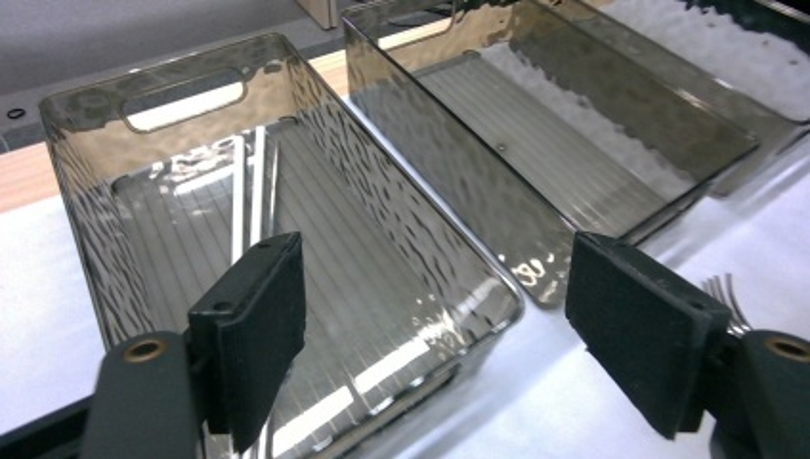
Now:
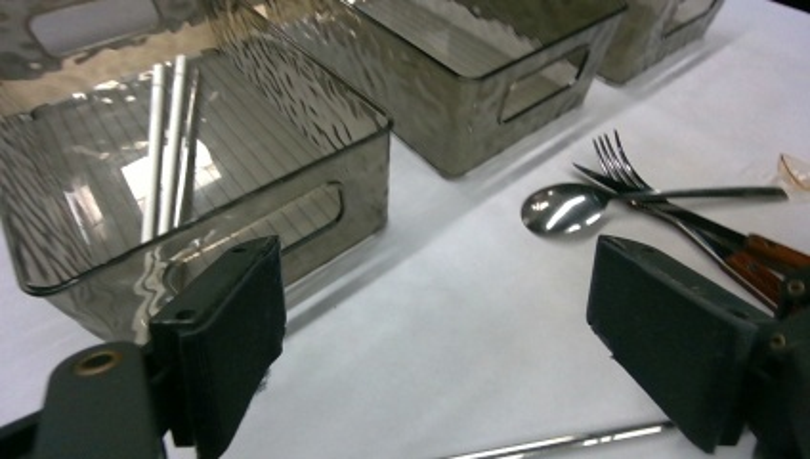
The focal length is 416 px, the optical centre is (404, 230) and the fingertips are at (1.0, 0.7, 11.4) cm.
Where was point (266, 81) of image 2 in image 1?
[353, 174]
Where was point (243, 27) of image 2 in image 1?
[332, 116]
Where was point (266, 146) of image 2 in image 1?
[349, 246]
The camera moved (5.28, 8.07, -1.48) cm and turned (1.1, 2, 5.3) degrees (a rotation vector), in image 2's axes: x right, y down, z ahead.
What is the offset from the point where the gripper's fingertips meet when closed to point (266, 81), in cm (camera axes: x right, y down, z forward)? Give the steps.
Same point in image 1: (353, 174)
Lens distortion: small
Corrected for the turn = (353, 174) rotated by (-1.1, -2, -5.3) degrees = (334, 187)
Parallax in y = 187 − 81 = 106 px
Pixels from centre = 187 − 230 = -43 px
Depth = (focal length × move down − pixels from centre × move ahead) / parallax = (416 × 8.07 − (-43) × (-1.48)) / 106 = (3357.12 − 63.64) / 106 = 3293.48 / 106 = 31.1 cm
Right of the camera = (x − centre x) × depth / focal length = (266 − 404) × 31.1 / 416 = -10.3 cm
Down from the camera = (y − centre y) × depth / focal length = (81 − 230) × 31.1 / 416 = -11.1 cm
From the fingertips = (right, down, depth) − fingertips = (-10.3, -11.1, 31.1) − (1.0, 0.7, 11.4) = (-11.3, -11.8, 19.7) cm
If I closed now, would that point be between the fingertips? no
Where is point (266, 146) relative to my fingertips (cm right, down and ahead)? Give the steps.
Same point in image 1: (349, 246)
Lens distortion: small
Corrected for the turn = (349, 246) rotated by (-1.1, -2, -5.3) degrees = (336, 260)
Parallax in y = 260 − 146 = 114 px
Pixels from centre = 260 − 230 = 30 px
Depth = (focal length × move down − pixels from centre × move ahead) / parallax = (416 × 8.07 − 30 × (-1.48)) / 114 = (3357.12 − (-44.4)) / 114 = 3401.52 / 114 = 29.8 cm
Right of the camera = (x − centre x) × depth / focal length = (266 − 404) × 29.8 / 416 = -9.9 cm
Down from the camera = (y − centre y) × depth / focal length = (146 − 230) × 29.8 / 416 = -6.0 cm
From the fingertips = (right, down, depth) − fingertips = (-9.9, -6.0, 29.8) − (1.0, 0.7, 11.4) = (-10.9, -6.7, 18.4) cm
If I closed now, would that point be between the fingertips? no
